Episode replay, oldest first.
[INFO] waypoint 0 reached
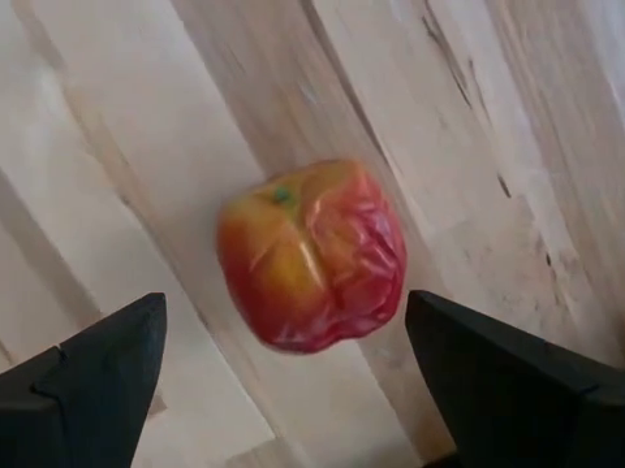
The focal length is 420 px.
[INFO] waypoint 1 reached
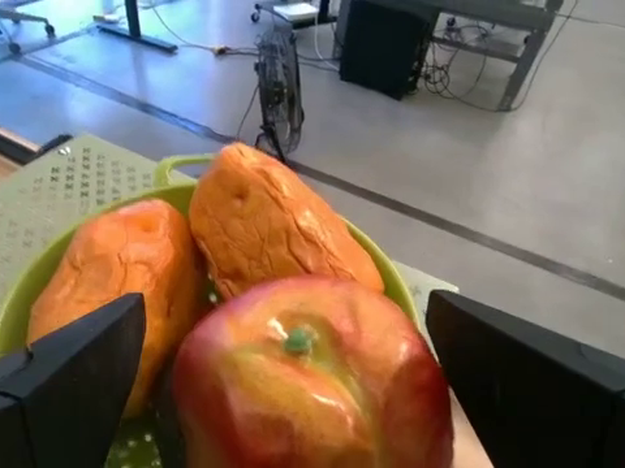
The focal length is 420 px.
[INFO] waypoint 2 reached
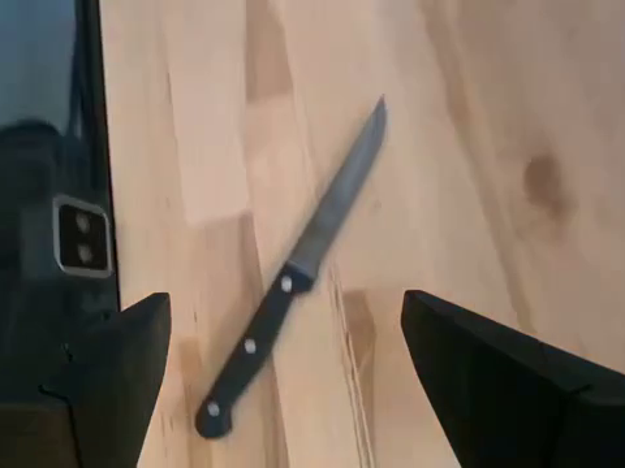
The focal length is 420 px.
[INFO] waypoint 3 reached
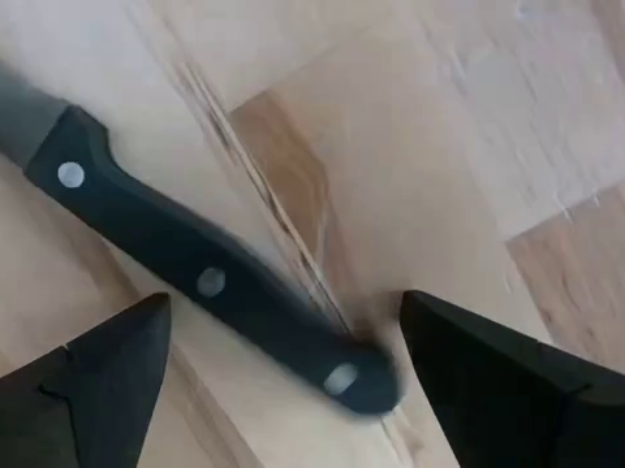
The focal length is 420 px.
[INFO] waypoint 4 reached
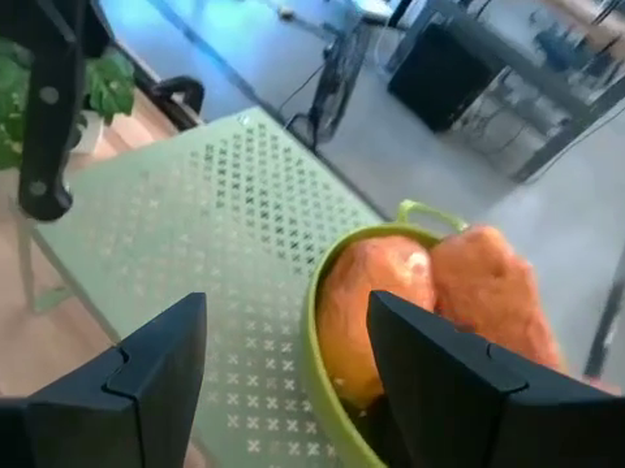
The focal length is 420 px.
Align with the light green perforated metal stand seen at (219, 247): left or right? left
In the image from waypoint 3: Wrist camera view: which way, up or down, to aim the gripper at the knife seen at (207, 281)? up
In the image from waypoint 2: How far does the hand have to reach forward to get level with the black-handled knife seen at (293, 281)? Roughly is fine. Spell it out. one hundred thirteen millimetres
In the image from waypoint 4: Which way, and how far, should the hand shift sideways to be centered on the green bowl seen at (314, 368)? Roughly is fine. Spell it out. right: fourteen millimetres
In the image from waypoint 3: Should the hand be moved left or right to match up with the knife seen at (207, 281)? left
